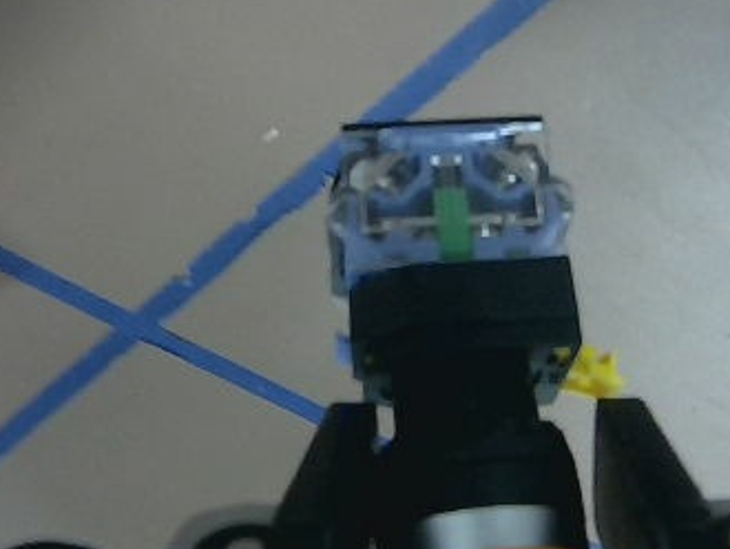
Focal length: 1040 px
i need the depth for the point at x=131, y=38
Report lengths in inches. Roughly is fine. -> 10 in
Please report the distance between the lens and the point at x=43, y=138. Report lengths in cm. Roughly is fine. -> 27 cm
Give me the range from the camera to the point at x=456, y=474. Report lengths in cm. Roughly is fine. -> 14 cm
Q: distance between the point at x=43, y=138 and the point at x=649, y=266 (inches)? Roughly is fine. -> 7 in
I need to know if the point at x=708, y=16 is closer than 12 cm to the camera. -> no
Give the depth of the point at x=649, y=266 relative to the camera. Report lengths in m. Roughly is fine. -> 0.31 m
